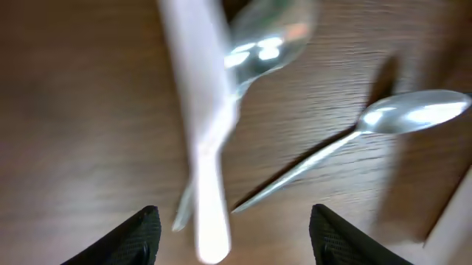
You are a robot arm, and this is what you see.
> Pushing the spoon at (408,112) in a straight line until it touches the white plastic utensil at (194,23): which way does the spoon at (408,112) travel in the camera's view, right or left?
Left
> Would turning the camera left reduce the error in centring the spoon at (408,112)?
No
